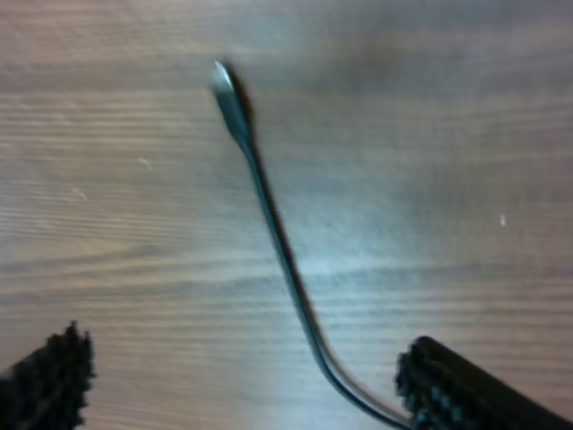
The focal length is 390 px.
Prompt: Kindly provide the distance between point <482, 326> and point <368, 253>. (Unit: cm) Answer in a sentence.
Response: I get 7.0 centimetres.

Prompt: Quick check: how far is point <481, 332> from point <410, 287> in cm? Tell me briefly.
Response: Straight line: 4.5 centimetres.

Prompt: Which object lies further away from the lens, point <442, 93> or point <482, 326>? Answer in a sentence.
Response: I think point <482, 326>.

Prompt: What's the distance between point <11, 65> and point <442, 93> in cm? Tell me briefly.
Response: 17.9 centimetres or so.

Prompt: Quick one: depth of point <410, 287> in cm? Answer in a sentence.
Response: Its depth is about 19.1 centimetres.

